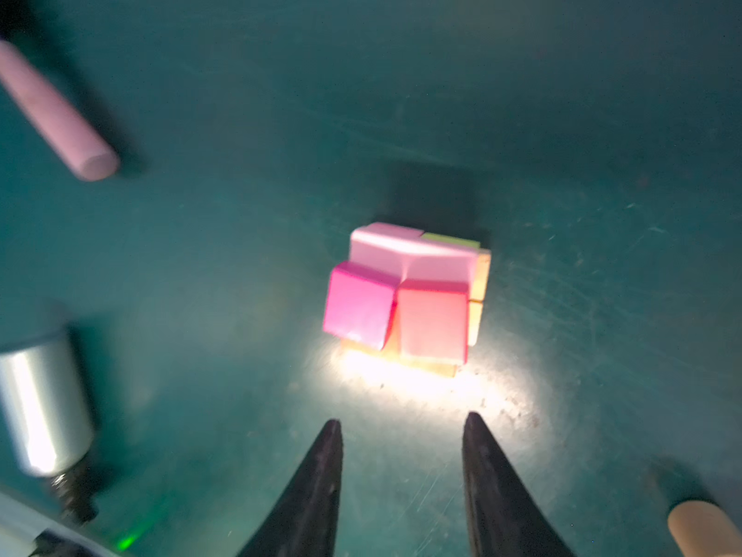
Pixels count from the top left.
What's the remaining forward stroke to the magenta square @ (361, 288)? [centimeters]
about 5.7 cm
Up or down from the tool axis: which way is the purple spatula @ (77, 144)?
up
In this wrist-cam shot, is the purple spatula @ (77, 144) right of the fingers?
nope
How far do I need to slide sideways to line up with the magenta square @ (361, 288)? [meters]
0.013 m to the left
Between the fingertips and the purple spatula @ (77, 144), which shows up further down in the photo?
the fingertips
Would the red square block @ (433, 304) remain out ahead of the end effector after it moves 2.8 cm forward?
yep
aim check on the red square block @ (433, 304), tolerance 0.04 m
yep
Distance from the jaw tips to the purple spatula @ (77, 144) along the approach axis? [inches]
about 6.6 in
